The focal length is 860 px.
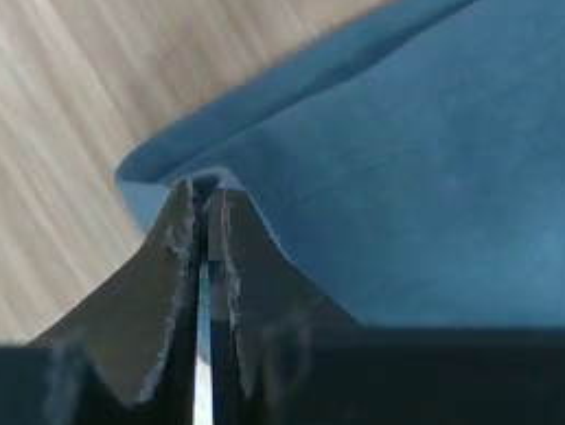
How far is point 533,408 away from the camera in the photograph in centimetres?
3.5

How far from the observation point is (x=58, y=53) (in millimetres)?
203

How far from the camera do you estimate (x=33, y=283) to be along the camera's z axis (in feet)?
0.73

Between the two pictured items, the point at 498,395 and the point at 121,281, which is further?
the point at 121,281

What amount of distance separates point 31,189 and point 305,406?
0.19 m

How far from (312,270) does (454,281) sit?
0.121ft

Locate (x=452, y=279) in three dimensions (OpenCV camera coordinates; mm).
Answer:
(43, 17, 228)

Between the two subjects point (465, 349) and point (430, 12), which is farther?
point (430, 12)

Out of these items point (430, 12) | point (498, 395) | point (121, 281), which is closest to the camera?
point (498, 395)

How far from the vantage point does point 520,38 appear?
208 mm

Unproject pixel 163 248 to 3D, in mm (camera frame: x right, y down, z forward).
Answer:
(-16, 5, 116)

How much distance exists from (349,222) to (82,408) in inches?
7.26

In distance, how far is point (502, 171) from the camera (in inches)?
8.62

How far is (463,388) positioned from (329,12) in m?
0.18

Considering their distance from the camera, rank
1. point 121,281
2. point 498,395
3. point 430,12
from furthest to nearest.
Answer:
1. point 430,12
2. point 121,281
3. point 498,395

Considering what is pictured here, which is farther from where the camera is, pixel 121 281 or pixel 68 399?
pixel 121 281

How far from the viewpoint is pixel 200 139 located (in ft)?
0.69

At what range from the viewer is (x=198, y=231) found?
0.13m

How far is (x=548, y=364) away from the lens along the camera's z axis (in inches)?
1.41

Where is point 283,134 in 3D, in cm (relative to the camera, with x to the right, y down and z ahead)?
(0.0, -1.9, 21.2)

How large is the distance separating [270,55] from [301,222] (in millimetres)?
43

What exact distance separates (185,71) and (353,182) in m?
0.05

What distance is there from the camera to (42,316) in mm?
226
